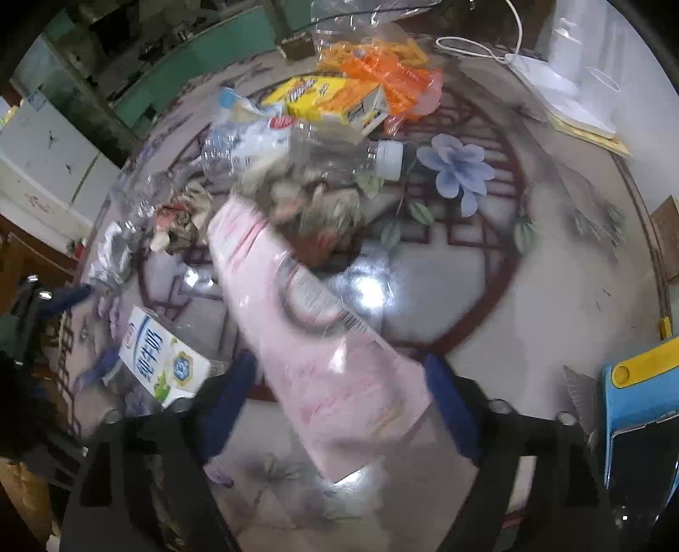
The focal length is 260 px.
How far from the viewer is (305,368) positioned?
0.112 metres

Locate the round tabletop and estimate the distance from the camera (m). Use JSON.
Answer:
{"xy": [531, 297], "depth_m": 0.148}

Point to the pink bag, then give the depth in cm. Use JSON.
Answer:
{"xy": [323, 340], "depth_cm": 11.3}

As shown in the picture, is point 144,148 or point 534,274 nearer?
point 534,274

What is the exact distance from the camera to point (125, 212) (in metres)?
0.294

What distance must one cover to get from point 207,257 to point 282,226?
101mm

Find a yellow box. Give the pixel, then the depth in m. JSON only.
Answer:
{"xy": [327, 102], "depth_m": 0.186}

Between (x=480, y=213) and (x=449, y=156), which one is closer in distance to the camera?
(x=480, y=213)

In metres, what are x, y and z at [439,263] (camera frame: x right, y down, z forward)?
(0.068, -0.016, 0.171)

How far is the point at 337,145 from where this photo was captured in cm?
18.2

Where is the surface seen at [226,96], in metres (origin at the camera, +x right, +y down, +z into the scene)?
(-0.123, -0.206, 0.207)

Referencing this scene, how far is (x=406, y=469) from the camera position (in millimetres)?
132

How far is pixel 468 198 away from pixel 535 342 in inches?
4.75

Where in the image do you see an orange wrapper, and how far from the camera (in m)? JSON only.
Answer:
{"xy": [391, 81], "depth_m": 0.191}

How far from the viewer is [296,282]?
0.121m

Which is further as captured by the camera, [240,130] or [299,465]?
[240,130]

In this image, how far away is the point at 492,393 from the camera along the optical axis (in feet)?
0.448

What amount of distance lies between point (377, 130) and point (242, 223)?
0.173 m

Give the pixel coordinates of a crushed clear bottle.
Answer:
(297,149)

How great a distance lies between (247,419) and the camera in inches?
6.41

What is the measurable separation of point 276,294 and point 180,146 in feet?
1.211

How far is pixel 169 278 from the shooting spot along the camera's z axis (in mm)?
220
